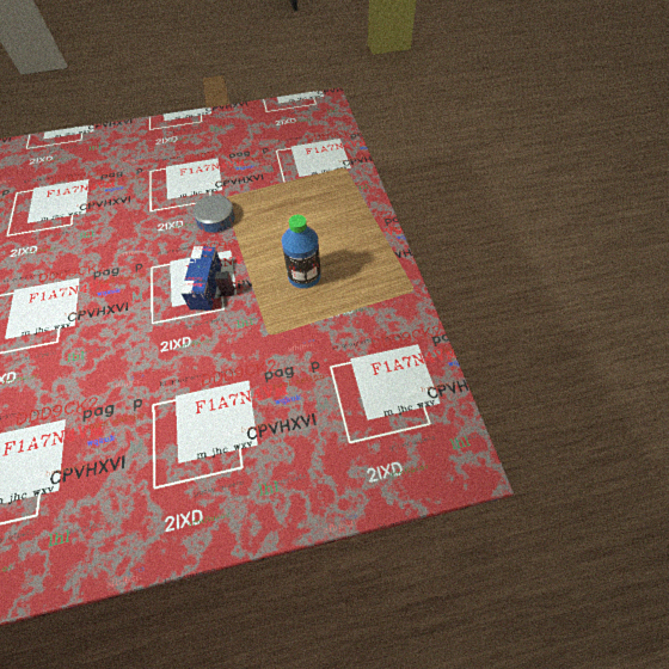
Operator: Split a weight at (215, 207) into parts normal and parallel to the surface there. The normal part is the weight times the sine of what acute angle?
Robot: about 90°
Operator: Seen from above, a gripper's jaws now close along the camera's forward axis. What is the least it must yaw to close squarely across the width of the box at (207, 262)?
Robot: about 87°
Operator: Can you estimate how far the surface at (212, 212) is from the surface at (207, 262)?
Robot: about 15.7 centimetres
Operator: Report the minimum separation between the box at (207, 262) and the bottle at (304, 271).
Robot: about 13.7 centimetres
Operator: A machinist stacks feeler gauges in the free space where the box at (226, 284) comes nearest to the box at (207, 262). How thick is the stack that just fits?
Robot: about 1.2 centimetres
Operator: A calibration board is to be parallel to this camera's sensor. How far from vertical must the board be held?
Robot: about 59°
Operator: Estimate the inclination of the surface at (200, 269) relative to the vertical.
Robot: about 90°
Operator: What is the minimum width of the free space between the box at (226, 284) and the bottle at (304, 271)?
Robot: about 10.6 centimetres
